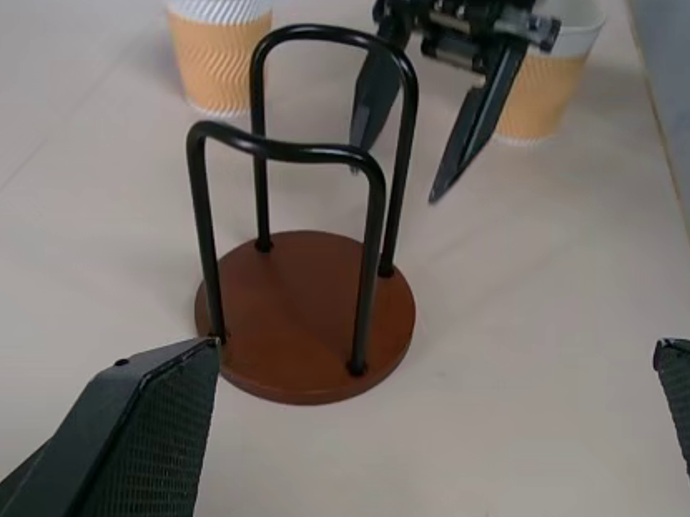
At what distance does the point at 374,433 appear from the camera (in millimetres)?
273

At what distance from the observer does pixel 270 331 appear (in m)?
0.288

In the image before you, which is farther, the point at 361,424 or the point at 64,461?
the point at 361,424

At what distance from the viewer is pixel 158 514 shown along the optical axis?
7.7 centimetres

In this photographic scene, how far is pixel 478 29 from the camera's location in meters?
0.278

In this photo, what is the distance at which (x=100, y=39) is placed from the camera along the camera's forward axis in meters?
0.489

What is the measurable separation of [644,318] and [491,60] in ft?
0.493

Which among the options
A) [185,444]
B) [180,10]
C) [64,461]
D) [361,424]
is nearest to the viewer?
[64,461]

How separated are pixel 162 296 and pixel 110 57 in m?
0.236

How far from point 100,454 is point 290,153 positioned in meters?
0.136

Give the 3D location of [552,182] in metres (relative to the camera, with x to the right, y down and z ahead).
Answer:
(0.127, -0.047, 0.399)

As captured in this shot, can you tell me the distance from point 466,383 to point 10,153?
11.48 inches

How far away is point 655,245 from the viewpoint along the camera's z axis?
36.4 cm

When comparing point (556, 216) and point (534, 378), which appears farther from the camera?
point (556, 216)

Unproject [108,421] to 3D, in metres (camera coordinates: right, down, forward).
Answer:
(-0.025, 0.018, 0.070)

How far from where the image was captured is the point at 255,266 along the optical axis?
31.8cm

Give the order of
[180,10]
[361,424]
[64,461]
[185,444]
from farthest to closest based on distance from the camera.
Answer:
1. [180,10]
2. [361,424]
3. [185,444]
4. [64,461]

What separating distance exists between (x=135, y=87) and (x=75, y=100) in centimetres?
3.9

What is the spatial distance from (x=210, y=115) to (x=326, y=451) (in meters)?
0.247

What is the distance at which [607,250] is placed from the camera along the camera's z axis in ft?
1.173

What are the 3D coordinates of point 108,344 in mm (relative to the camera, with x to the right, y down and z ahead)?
(-106, 39, 296)

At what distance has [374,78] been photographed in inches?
11.85

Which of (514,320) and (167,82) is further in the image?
(167,82)
